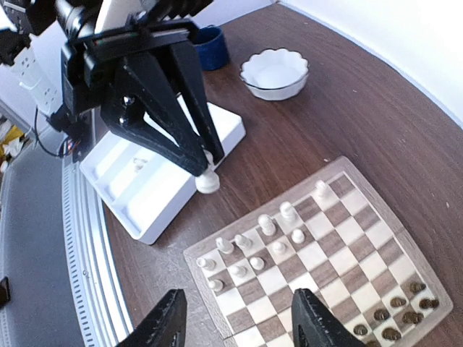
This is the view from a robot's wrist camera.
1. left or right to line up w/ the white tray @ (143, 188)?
left
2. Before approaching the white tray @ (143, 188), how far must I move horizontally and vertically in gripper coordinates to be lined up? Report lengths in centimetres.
17.8 cm left, 12.1 cm down
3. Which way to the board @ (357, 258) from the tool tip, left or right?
right
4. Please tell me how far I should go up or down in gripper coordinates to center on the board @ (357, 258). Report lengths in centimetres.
12.7 cm down
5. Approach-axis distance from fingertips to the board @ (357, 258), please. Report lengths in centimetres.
14.7 cm
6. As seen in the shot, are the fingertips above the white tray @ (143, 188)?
no
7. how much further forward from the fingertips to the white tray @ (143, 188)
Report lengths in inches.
13.1 in
